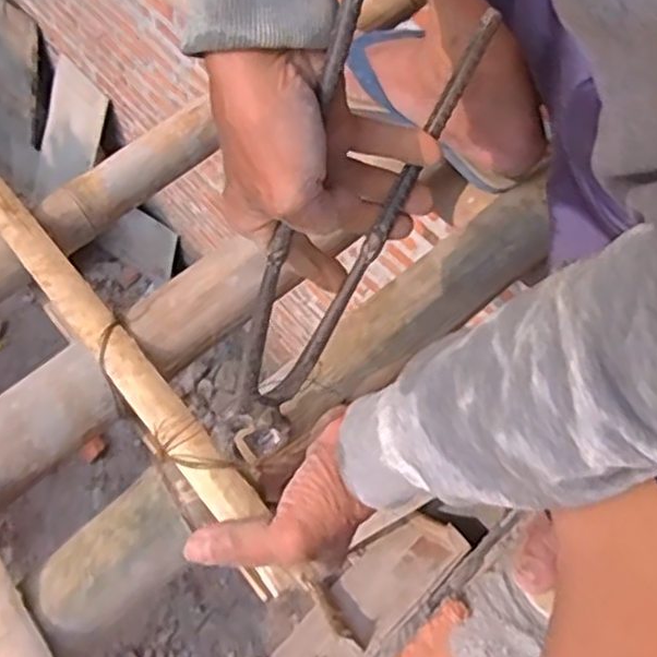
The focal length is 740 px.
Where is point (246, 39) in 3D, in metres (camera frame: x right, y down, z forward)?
(-0.037, -0.129, 0.310)

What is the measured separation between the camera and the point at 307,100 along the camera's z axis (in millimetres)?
328

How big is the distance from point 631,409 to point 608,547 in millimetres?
59

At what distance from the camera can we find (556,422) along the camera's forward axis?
0.320 meters

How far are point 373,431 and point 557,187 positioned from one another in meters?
0.189

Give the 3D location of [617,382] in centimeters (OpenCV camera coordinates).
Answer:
(11.1, 1.8, 30.0)

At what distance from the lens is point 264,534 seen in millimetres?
458

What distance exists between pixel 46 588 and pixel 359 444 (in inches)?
8.29

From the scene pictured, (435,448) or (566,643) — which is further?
(435,448)

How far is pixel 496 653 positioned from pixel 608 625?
0.312 m

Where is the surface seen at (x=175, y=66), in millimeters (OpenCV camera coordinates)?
(-426, -728, 1932)

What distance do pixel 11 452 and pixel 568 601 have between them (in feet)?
1.184

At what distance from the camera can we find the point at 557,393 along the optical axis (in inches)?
12.30

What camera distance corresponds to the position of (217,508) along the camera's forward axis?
48.0 centimetres

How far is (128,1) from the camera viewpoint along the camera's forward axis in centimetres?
198.5

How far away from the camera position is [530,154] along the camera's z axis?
59.0 centimetres

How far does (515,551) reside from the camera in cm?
60.7

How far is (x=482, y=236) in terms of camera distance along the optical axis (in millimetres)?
589

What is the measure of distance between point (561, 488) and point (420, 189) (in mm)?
190
